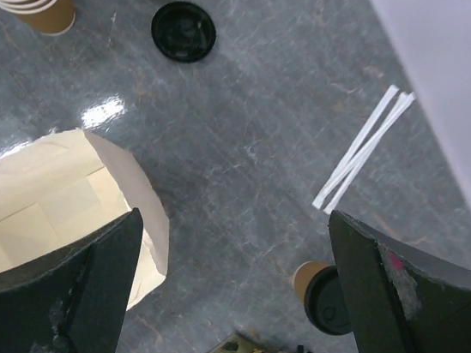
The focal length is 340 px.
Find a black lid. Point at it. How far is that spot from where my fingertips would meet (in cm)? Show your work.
Where the fingertips would meet: pixel (235, 221), depth ≈ 14.9 cm
Black lid: pixel (183, 28), depth ≈ 48.8 cm
Forward = object depth − fingertip depth = 48.8 − 14.9 = 33.9 cm
Right of the fingertips ≈ -8.0 cm
Down from the fingertips ≈ -23.4 cm
Straight-line distance = √(forward² + right² + down²) = √(33.9² + (-8.0)² + (-23.4)²) = 42.0 cm
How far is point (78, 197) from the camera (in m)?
0.461
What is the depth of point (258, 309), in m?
0.506
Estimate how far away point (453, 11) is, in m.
0.455
